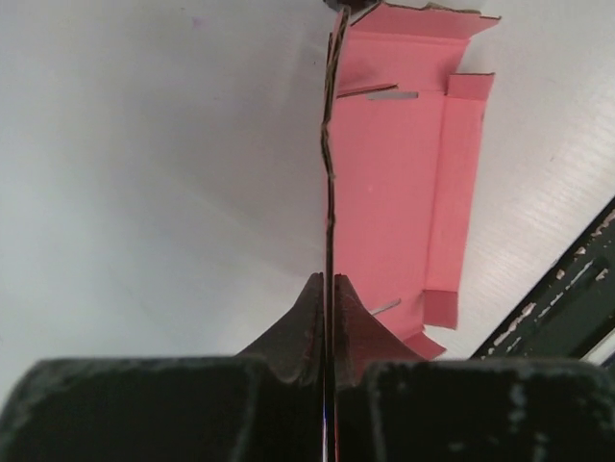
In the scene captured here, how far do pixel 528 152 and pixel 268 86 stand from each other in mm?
155

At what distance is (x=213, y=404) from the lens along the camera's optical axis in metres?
0.032

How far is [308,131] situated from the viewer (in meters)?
0.254

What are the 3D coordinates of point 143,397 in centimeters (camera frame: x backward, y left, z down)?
(-3.3, 1.3, 1.3)

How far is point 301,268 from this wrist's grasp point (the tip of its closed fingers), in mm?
144

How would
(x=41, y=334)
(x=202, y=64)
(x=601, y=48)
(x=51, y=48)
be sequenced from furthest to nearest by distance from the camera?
(x=41, y=334), (x=51, y=48), (x=202, y=64), (x=601, y=48)

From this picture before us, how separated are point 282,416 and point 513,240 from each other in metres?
0.229

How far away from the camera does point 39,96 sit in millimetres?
308

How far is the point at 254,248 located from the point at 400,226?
0.113 meters

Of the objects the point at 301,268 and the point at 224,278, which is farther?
the point at 224,278

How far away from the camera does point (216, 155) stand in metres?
0.281

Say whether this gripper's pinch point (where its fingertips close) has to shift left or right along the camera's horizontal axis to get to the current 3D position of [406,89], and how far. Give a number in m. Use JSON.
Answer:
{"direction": "right", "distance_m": 0.041}

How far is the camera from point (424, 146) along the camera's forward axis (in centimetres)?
21.9

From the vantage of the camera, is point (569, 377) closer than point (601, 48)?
Yes

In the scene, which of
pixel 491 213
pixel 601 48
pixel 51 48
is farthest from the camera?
pixel 51 48

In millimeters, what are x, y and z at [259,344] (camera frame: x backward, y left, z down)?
(-86, 10, 23)

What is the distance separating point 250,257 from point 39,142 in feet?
0.603

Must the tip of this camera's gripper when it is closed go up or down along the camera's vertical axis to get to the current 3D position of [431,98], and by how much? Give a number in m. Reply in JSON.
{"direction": "up", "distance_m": 0.087}

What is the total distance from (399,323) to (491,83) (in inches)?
5.80

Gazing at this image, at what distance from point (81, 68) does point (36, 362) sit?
30.8 cm

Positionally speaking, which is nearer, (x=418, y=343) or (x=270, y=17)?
(x=270, y=17)

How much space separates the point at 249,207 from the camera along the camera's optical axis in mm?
287

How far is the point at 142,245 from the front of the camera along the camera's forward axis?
33.1cm

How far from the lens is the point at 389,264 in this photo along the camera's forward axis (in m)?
0.236

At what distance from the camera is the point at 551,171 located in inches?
8.59

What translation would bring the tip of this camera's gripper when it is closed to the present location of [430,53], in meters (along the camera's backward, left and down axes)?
(-0.052, -0.053, -0.106)

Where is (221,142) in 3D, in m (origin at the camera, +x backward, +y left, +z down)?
(-0.276, 0.056, -0.058)
